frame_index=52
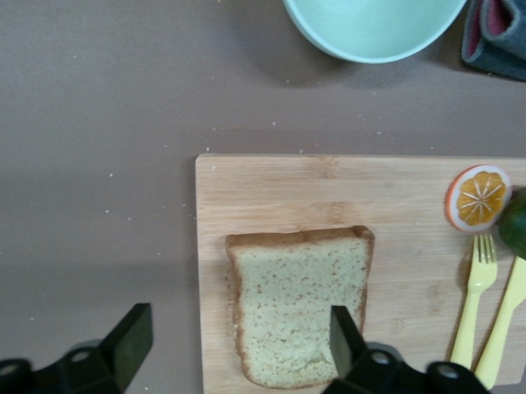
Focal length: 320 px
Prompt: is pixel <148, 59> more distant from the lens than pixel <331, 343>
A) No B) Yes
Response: B

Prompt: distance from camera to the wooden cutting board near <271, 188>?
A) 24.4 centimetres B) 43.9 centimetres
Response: A

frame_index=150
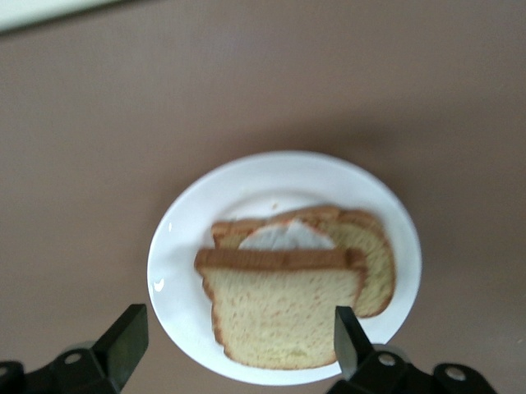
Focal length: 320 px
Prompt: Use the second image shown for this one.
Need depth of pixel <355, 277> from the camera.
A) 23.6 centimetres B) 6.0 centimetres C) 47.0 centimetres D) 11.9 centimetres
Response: A

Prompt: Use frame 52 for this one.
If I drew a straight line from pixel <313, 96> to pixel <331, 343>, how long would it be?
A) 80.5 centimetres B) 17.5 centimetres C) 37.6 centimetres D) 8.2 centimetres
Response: B

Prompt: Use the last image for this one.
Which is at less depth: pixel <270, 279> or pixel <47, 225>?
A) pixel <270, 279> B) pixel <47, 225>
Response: A

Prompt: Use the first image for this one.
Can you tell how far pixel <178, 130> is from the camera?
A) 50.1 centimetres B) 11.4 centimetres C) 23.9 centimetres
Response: C

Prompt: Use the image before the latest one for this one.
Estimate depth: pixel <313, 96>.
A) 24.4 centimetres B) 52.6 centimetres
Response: A

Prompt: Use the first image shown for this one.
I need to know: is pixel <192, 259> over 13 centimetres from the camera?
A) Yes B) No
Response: A

